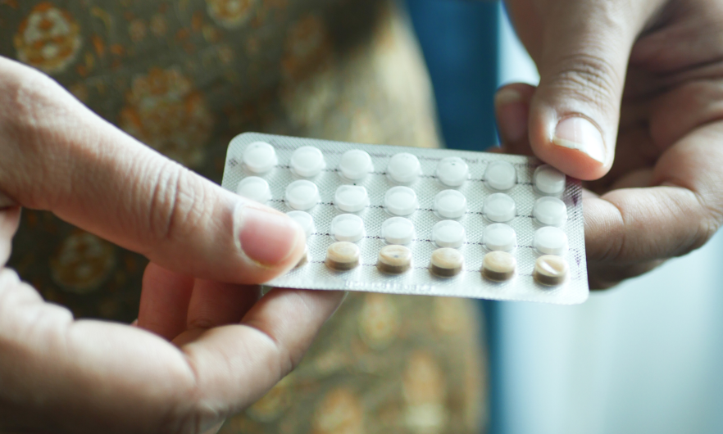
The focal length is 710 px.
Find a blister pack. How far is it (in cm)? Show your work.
Pixel: (419, 219)
Edge pixels: (225, 179), (584, 250)
Apparent size = sqrt((584 - 225)^2 + (250 - 179)^2) = 366 px
Actual size: about 8.6 cm
Distance = focal length * actual size / apparent size = 710 * 8.6 / 366 = 16.7 cm
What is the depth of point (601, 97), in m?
0.171
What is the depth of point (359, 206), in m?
0.167
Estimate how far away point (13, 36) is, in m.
0.165
